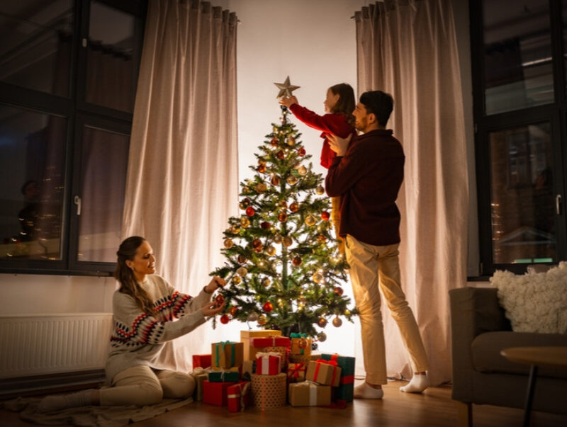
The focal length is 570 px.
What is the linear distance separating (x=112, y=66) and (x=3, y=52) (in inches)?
31.2

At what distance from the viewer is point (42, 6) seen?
3898mm

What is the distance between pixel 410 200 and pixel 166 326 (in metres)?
2.08

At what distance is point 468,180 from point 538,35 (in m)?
1.14

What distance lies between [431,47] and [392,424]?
2.90m

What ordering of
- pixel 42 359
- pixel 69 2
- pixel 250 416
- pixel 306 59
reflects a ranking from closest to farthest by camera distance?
1. pixel 250 416
2. pixel 42 359
3. pixel 69 2
4. pixel 306 59

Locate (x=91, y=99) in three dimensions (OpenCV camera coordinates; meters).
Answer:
(-1.38, -0.82, 4.12)

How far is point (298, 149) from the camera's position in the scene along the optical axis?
3580 millimetres

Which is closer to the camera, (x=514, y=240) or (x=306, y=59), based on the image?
(x=514, y=240)

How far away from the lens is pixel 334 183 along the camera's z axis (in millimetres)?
3201

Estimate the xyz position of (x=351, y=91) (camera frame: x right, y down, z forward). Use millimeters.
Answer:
(418, -746, 3490)

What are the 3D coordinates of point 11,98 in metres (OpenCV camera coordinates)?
(-1.73, -0.73, 3.62)

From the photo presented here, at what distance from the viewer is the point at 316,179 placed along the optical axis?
3.53 meters

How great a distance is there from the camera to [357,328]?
4.19 meters

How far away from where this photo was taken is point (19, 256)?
361cm

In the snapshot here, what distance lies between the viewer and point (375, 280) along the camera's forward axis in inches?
123

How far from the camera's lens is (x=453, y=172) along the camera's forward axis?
411 cm

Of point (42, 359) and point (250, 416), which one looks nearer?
point (250, 416)

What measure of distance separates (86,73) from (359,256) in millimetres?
2364

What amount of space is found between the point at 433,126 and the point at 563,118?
865 millimetres

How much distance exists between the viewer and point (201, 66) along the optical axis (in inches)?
179

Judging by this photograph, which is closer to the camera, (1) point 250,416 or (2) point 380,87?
(1) point 250,416

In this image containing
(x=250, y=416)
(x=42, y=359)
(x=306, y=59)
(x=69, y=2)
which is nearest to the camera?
(x=250, y=416)
